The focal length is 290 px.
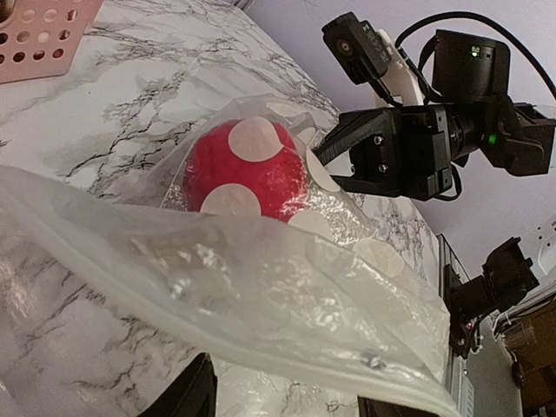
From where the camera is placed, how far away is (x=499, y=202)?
1.707 feet

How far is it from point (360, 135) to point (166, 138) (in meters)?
0.142

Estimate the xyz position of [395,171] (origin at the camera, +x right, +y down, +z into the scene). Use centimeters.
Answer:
(8.4, -3.2, 20.7)

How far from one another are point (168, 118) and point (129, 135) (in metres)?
0.044

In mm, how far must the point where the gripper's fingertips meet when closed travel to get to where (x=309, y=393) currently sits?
96

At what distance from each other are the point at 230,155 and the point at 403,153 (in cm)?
13.8

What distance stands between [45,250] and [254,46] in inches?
18.56

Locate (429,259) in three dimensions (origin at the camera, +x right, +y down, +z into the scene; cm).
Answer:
(25.0, 7.7, 45.6)

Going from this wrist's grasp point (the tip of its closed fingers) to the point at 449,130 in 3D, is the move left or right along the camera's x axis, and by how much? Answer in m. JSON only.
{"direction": "right", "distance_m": 0.138}

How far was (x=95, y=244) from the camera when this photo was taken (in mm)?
101

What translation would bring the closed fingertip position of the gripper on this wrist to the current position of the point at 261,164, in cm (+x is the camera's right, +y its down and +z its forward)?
(-1.1, -7.6, 3.9)

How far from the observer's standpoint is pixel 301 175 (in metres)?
0.134

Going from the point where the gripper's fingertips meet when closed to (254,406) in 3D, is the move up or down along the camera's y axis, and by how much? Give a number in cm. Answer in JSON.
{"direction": "down", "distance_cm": 5.2}

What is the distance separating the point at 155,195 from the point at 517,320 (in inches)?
32.80

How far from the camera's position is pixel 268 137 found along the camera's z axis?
139 millimetres

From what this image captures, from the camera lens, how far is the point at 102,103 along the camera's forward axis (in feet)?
0.580

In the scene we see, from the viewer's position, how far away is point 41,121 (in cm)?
13.4

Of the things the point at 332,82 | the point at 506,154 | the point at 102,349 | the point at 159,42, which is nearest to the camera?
the point at 102,349

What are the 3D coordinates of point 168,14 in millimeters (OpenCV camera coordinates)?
(-160, -280, 324)

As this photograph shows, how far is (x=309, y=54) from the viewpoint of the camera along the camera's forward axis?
23.00 inches

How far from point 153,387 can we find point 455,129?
280 millimetres

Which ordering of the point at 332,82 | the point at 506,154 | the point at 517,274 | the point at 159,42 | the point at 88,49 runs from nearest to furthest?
the point at 88,49 < the point at 506,154 < the point at 159,42 < the point at 517,274 < the point at 332,82

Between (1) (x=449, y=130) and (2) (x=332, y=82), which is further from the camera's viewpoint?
(2) (x=332, y=82)

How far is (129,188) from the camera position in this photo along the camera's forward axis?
0.161m

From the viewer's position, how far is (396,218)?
44.2 cm

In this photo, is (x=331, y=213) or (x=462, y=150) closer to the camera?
(x=331, y=213)

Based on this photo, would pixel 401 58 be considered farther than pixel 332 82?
No
